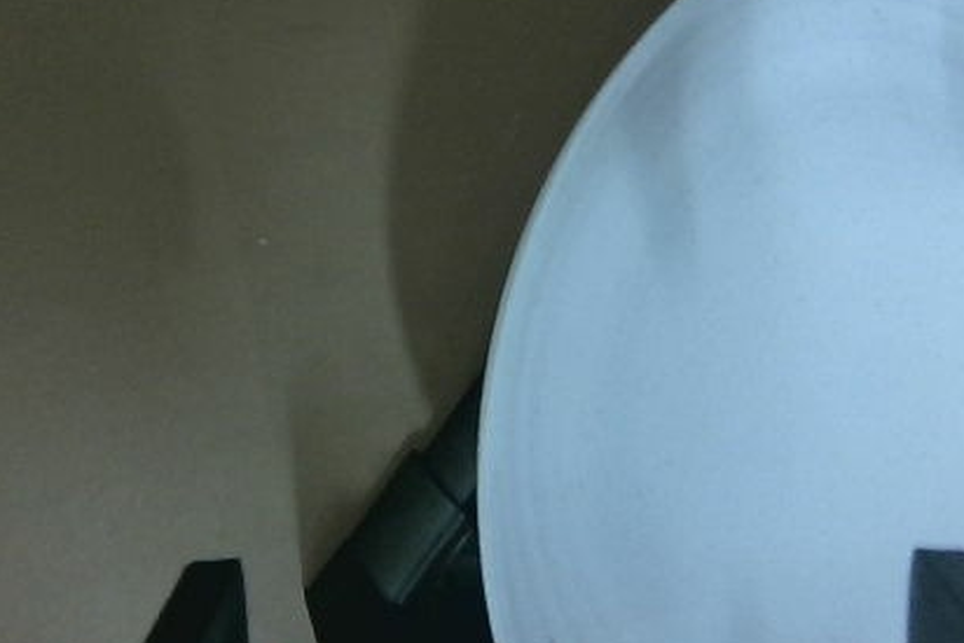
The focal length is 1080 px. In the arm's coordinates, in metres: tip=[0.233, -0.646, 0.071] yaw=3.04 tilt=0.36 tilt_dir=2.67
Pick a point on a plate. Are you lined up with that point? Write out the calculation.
Plate: pixel (864, 288)
Going straight down, the gripper lands at: (506, 497)
Offset right in the picture: about 0.095 m
Offset up in the picture: about 0.016 m
Picture right, in the arm's axes = (cos(yaw), sin(yaw)) = (cos(3.04), sin(3.04)) = (-0.995, 0.101)
Picture up, in the arm's axes = (-sin(yaw), cos(yaw)) = (-0.101, -0.995)
Move = offset right * picture right + offset up * picture up = 0.095 * (-0.995, 0.101) + 0.016 * (-0.101, -0.995) = (-0.096, -0.006) m
Target = tip + move = (0.233, -0.646) + (-0.096, -0.006) = (0.137, -0.652) m
Distance to move = sqrt((-0.096)^2 + (-0.006)^2) = 0.096 m
Lined up (within 0.02 m)? 0.096 >= 0.02, so no
